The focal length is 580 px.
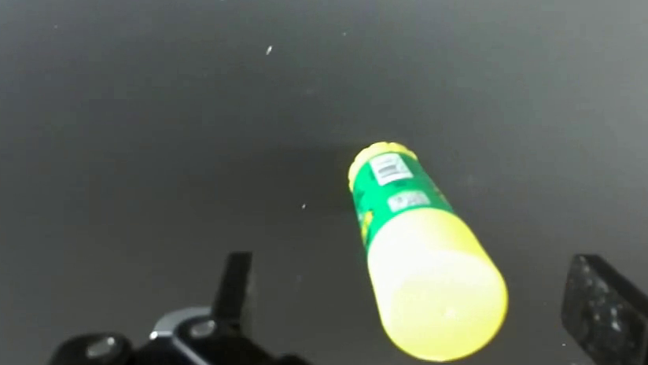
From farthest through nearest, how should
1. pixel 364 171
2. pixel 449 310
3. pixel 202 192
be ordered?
1. pixel 202 192
2. pixel 364 171
3. pixel 449 310

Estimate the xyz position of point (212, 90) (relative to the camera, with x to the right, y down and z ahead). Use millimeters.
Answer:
(-46, -38, 239)

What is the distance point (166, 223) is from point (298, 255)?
0.06 metres

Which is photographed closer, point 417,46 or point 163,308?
point 417,46

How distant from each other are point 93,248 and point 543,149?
20.2 cm

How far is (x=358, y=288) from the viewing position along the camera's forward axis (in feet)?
0.87

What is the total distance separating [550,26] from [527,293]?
118 mm

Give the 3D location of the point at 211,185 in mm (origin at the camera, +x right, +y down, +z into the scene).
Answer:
(-49, 1, 250)

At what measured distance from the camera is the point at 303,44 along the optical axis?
0.23 meters

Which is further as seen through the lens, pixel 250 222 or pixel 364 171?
pixel 250 222

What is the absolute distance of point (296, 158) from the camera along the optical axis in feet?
0.81

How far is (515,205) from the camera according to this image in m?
0.26

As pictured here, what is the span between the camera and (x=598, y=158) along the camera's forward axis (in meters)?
0.25

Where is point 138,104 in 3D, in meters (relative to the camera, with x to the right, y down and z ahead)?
(-0.077, -0.032, 0.239)

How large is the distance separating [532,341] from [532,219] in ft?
0.21

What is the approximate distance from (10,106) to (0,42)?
2.5cm

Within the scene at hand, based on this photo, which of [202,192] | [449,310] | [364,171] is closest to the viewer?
[449,310]

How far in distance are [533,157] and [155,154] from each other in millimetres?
162

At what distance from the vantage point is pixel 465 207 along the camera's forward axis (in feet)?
0.84

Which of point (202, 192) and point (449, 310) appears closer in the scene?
point (449, 310)

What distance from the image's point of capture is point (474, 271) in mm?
140

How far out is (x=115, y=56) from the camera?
0.766 feet

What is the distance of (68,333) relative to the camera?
0.877ft
